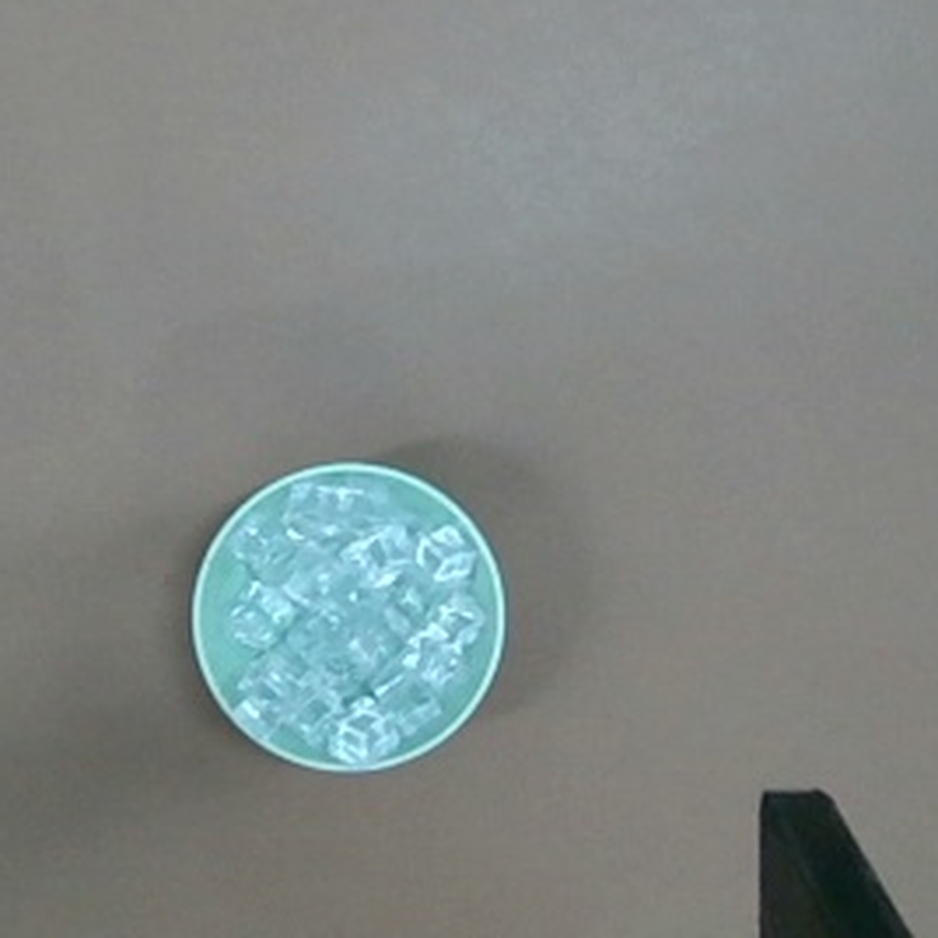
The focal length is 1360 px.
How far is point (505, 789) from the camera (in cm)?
63.9
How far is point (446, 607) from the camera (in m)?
0.60
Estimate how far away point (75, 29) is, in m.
0.62
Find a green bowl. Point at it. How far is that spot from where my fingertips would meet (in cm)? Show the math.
Where the fingertips would meet: at (363, 820), depth: about 16.4 cm
Green bowl: at (222, 656), depth: about 59.9 cm
Ahead = object depth - fingertip depth = 59.9 - 16.4 = 43.5 cm
Right of the fingertips: about -9.1 cm
Down from the fingertips: about 8.6 cm
Total distance = sqrt(ahead^2 + right^2 + down^2) = sqrt(43.5^2 + (-9.1)^2 + 8.6^2) = 45.3 cm
